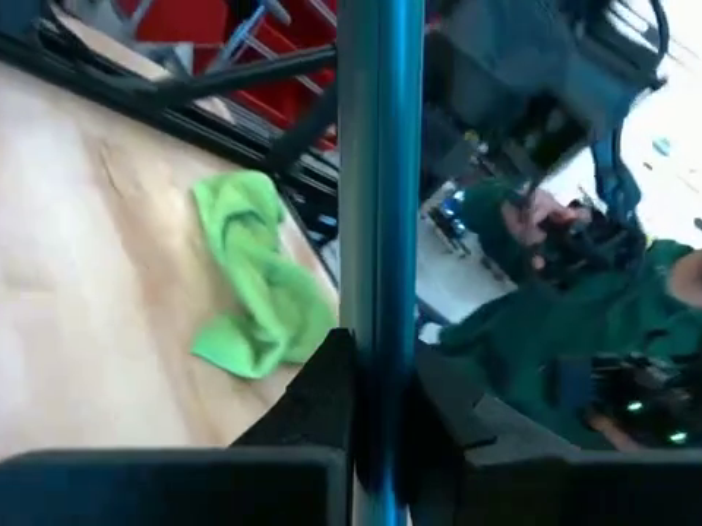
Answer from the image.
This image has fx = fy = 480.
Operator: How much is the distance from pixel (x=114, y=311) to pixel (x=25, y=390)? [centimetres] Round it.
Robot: 8
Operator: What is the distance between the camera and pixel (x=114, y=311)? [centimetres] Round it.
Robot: 31
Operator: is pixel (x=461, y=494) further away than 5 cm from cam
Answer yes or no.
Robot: yes
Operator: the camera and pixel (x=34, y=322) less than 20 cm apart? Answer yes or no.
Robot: no
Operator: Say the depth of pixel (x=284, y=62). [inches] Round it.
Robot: 22
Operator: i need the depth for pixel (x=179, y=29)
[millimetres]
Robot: 1954
